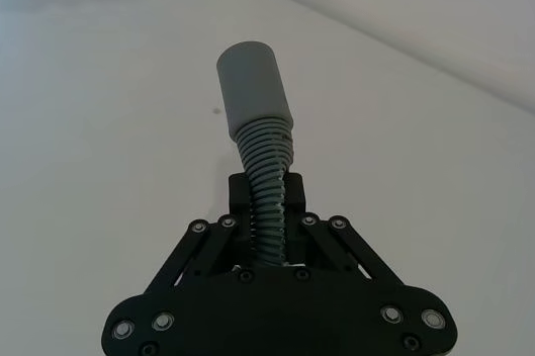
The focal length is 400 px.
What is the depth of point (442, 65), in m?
0.320
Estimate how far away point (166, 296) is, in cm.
10.9
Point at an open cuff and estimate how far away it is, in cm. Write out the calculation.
Location: (251, 89)
Opposite edges: (221, 94), (282, 83)
Size in pixels = √((282 - 221)² + (94 - 83)²) = 62 px
Physical size ≈ 2.7 cm
Distance = focal length · physical size / size in pixels = 400 · 2.7 / 62 = 17.4 cm
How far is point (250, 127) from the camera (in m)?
0.165
